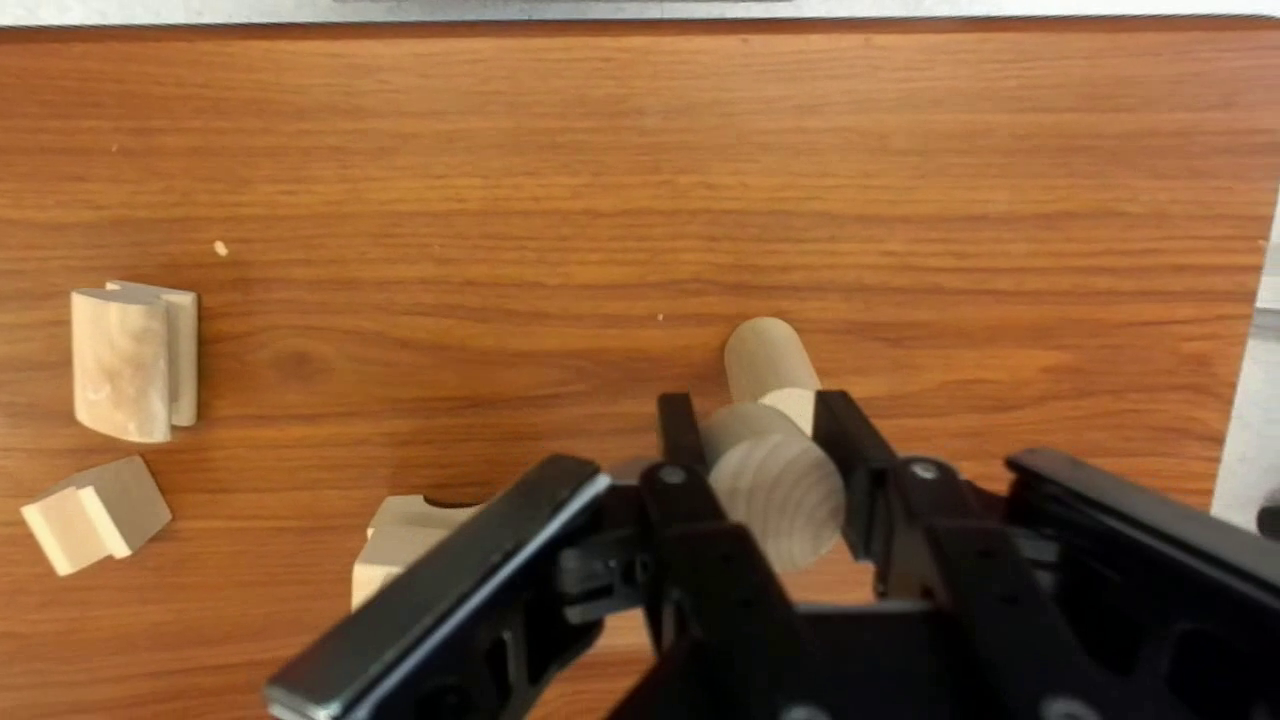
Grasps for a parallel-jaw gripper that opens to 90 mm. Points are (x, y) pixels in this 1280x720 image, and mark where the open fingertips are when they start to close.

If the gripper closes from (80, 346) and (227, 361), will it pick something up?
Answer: Yes

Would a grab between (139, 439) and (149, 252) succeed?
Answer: Yes

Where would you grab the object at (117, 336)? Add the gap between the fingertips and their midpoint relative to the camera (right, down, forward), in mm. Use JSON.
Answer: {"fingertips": [[127, 244], [174, 454]], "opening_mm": 81, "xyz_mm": [-182, -4, 273]}

